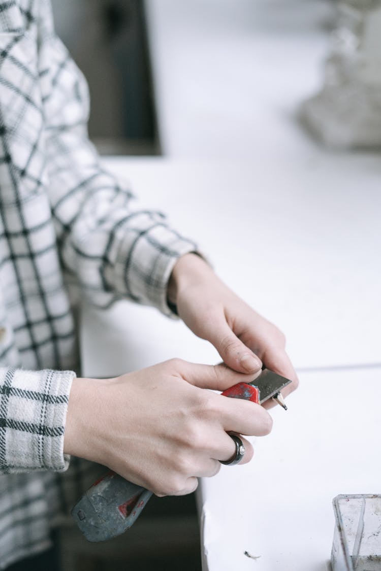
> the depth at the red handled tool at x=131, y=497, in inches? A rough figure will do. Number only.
22
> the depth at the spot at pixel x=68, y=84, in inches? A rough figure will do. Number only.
30
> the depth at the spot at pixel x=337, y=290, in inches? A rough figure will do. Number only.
30
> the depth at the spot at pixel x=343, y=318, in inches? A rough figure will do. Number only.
28
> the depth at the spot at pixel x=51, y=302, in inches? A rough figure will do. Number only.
29
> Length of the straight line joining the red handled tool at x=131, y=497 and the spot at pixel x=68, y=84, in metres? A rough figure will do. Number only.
0.38
